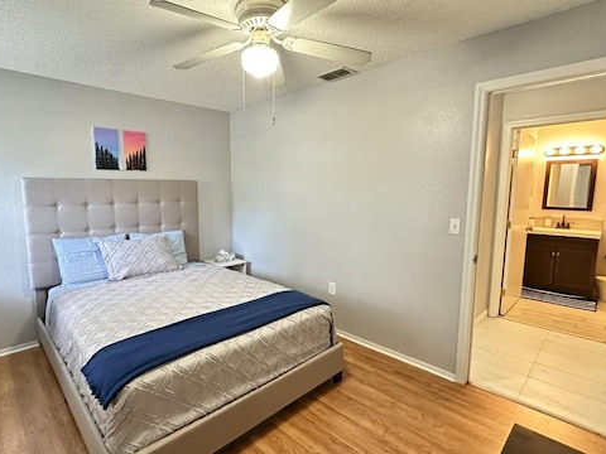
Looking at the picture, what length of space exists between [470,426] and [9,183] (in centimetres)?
377

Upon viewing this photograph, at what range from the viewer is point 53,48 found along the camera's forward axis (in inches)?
82.1

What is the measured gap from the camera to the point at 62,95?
2.73 metres

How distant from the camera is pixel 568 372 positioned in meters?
2.80

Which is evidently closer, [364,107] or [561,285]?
[364,107]

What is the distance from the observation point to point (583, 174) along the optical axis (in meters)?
4.65

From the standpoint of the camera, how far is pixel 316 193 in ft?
10.8

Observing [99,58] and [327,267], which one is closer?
[99,58]

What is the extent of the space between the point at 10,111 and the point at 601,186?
6403mm

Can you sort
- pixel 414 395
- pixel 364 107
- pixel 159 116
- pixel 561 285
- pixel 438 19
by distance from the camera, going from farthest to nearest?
pixel 561 285 > pixel 159 116 > pixel 364 107 > pixel 414 395 > pixel 438 19

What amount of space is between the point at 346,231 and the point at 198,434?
6.61ft

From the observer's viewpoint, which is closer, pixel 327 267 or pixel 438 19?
pixel 438 19

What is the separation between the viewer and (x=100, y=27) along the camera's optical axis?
6.09 ft

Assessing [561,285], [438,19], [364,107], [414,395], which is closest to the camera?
[438,19]

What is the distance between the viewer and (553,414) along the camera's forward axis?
7.50 feet

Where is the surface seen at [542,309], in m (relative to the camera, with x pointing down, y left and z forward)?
(0.95, -2.70, 4.17)

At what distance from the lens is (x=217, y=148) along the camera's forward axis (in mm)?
3995

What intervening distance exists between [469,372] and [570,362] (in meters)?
0.98

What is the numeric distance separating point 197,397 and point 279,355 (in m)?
0.57

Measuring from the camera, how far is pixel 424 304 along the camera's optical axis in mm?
2723

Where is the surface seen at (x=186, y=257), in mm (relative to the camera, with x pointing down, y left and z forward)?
(335, 1275, 3500)

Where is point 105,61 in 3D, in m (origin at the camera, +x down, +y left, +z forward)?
(-1.24, 1.48, 2.34)

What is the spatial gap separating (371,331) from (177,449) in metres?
1.95
